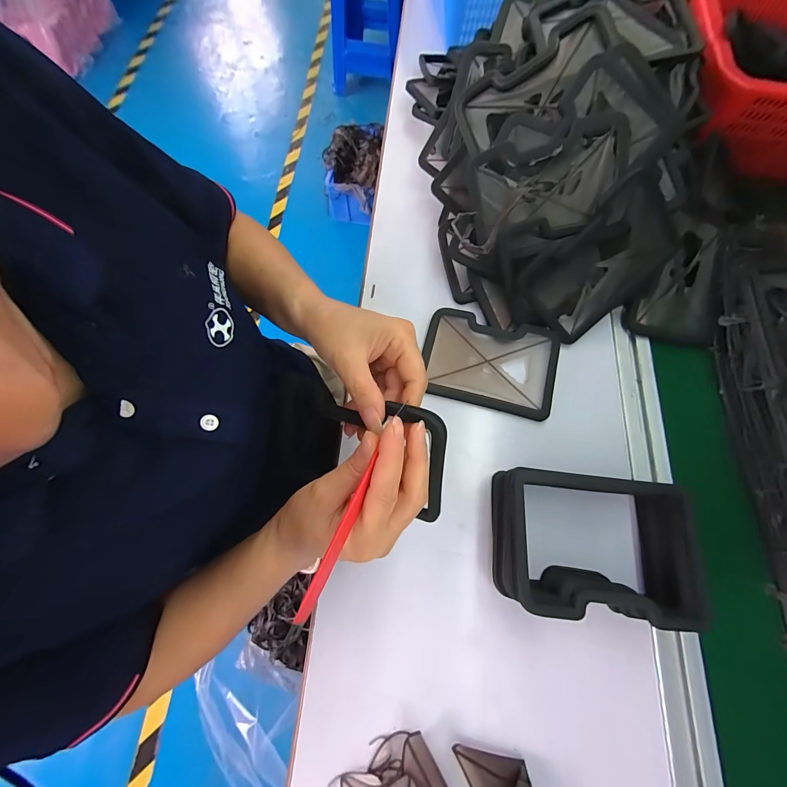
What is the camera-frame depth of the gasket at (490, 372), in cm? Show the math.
Edges: (422, 347), (555, 380)
Physical size across the view ≈ 15.1 cm
Size in pixels = √((555 − 422)² + (380 − 347)²) = 137 px
Focal length ≈ 330 px
Distance from the camera = focal length × physical size ÷ size in pixels = 330 × 15.1 ÷ 137 = 36.4 cm
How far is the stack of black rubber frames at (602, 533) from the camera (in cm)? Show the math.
Edges: (492, 538), (701, 560)
Physical size across the view ≈ 18.4 cm
Size in pixels = √((701 − 492)² + (560 − 538)²) = 210 px
Distance from the camera = focal length × physical size ÷ size in pixels = 330 × 18.4 ÷ 210 = 28.9 cm
